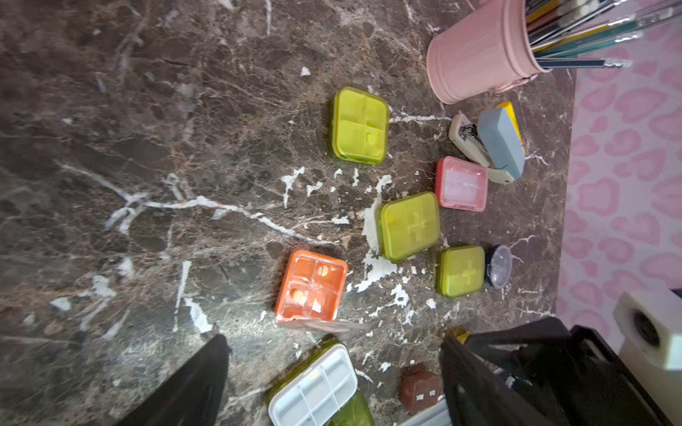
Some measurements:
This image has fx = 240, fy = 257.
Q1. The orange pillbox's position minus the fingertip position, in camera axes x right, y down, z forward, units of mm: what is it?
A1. -20, 17, 152

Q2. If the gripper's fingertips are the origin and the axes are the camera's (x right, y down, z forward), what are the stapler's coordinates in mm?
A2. 220, -144, 240

